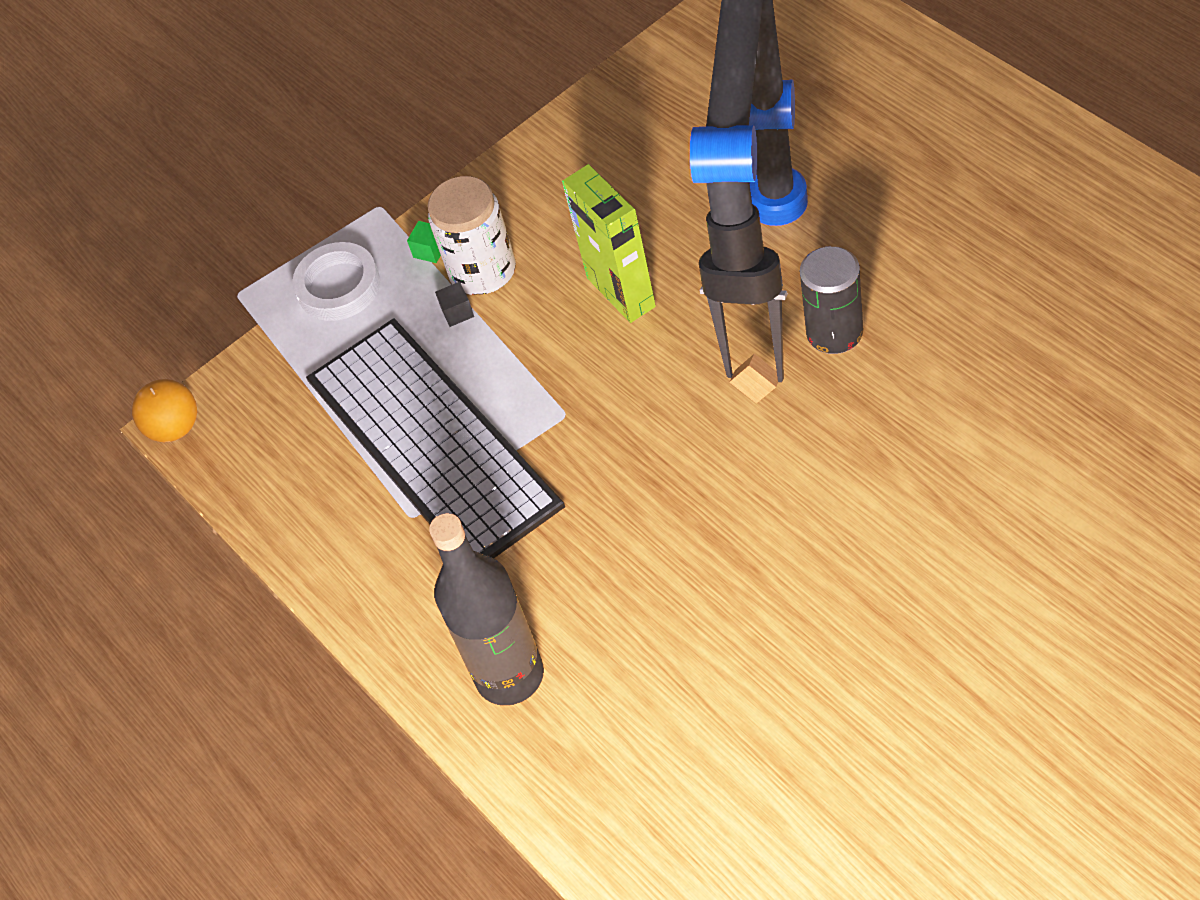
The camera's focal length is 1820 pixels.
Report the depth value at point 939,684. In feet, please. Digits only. 6.1
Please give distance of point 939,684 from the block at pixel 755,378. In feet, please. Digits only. 1.3
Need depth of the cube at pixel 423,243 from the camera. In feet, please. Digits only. 7.4
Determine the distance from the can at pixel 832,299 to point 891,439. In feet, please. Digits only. 0.6
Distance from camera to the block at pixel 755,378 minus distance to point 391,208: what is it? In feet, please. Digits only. -5.1
